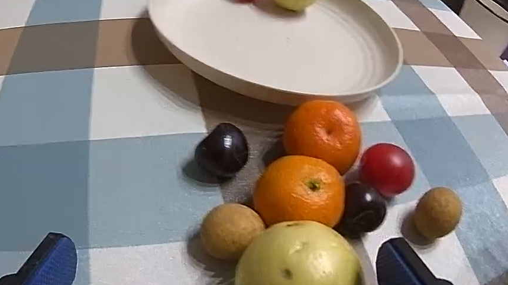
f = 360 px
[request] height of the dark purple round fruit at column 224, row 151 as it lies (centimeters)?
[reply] 2.2 centimeters
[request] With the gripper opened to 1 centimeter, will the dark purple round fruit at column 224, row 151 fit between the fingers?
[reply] No
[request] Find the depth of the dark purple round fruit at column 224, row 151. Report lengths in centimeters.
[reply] 17.2 centimeters
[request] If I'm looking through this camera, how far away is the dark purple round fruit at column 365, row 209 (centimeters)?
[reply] 15.9 centimeters
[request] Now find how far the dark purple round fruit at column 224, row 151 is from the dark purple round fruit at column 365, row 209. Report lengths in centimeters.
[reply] 7.3 centimeters
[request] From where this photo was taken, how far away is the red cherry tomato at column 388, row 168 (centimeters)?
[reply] 17.4 centimeters
